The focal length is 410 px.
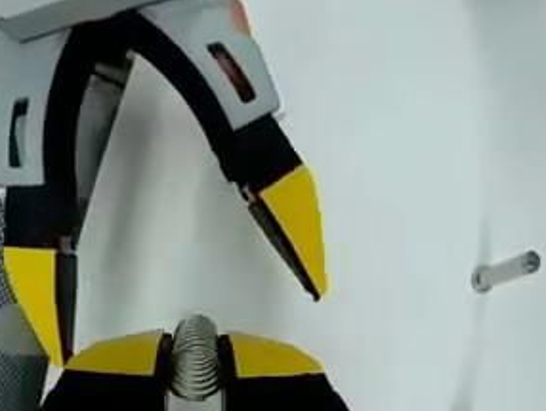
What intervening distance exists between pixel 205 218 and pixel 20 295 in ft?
0.44

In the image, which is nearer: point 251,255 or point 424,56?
point 251,255

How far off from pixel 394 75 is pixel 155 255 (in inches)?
8.20

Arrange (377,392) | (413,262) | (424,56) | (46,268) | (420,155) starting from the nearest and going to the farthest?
(46,268) → (377,392) → (413,262) → (420,155) → (424,56)

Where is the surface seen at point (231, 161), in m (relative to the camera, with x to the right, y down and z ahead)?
(-0.015, -0.016, 0.145)

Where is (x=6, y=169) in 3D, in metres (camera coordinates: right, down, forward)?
(-0.094, -0.011, 0.121)

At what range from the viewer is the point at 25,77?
0.398ft

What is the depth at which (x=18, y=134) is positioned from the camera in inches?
4.88

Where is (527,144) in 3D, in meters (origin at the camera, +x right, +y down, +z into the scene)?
(0.199, -0.039, 0.263)

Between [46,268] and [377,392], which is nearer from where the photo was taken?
[46,268]

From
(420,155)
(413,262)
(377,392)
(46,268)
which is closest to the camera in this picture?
(46,268)

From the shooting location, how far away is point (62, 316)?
0.419ft

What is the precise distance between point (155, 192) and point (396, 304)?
166 mm

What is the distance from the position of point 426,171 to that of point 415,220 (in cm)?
3.5

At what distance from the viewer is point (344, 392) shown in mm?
215

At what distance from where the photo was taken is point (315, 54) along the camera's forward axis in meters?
0.28

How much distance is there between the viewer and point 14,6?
0.10 m

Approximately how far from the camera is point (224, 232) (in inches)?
9.60

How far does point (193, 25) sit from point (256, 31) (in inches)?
6.61

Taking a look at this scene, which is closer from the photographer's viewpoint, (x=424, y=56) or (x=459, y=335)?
(x=459, y=335)

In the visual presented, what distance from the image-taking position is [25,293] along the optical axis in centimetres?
12.3

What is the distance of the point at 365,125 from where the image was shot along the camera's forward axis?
26.6 cm
